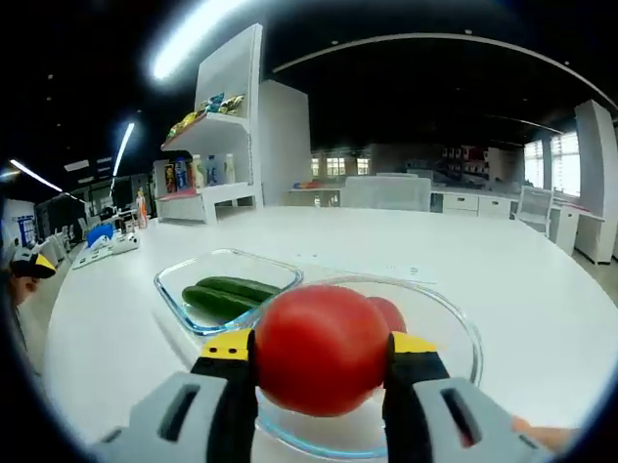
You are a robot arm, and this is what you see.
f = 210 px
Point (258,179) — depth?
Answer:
1151 millimetres
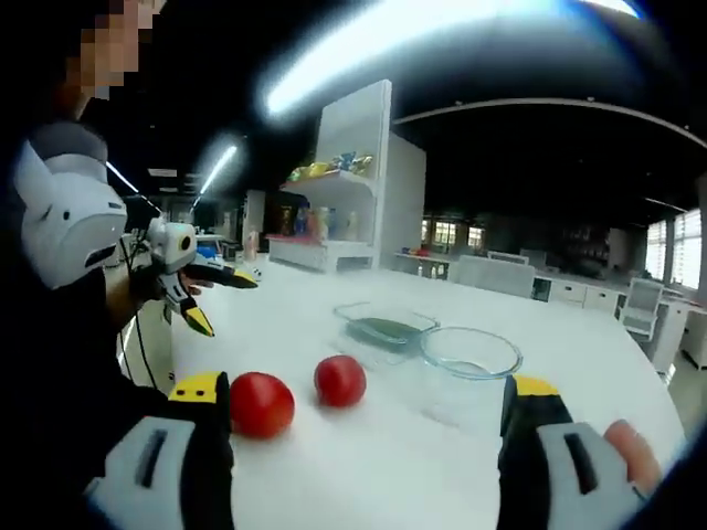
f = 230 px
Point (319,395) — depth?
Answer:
261 millimetres
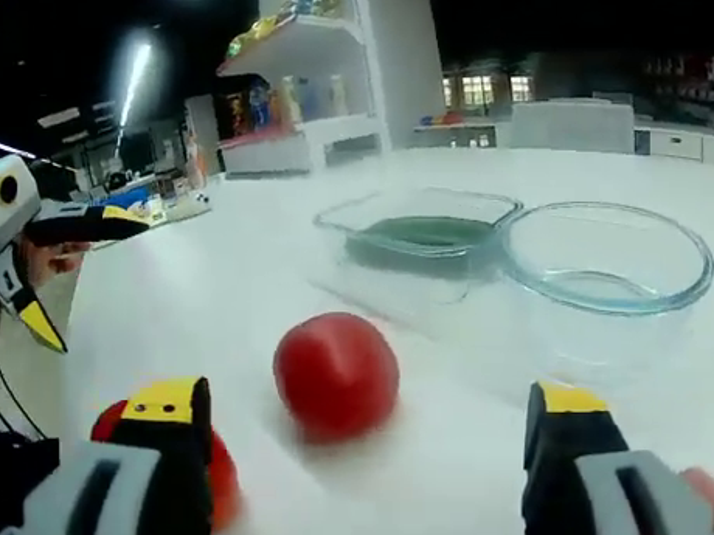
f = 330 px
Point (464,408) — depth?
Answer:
168 millimetres
